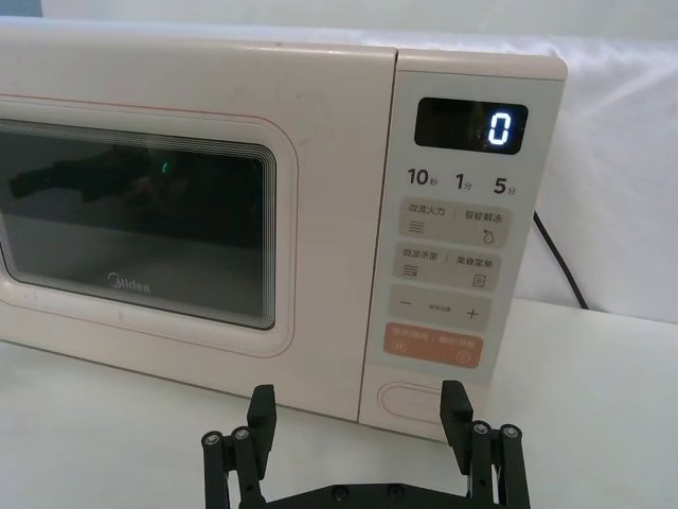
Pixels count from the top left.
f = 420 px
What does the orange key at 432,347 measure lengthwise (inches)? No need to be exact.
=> 2
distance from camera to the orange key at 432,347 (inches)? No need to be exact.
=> 10
